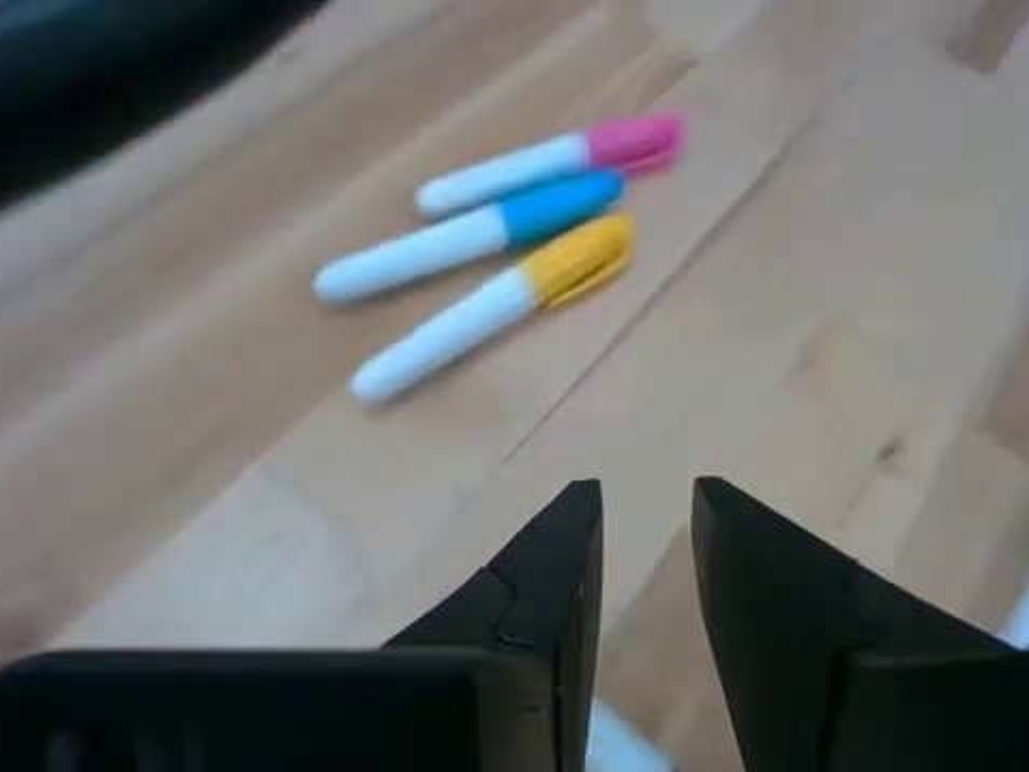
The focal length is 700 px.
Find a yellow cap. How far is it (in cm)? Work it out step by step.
Position in the image: (582, 258)
Edges: (570, 230), (597, 284)
Span in the image = √((597 - 570)² + (284 - 230)²) = 60 px
Actual span ≈ 1.6 cm
Distance = focal length · actual span / span in the image = 700 · 1.6 / 60 = 18.7 cm
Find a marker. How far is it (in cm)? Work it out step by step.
Position in the image: (522, 221)
Edges: (313, 288), (622, 185)
Span in the image = √((622 - 313)² + (288 - 185)²) = 326 px
Actual span ≈ 8.9 cm
Distance = focal length · actual span / span in the image = 700 · 8.9 / 326 = 19.1 cm
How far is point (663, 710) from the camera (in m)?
0.15
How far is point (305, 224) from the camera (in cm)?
18.6
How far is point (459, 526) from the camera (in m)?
0.16
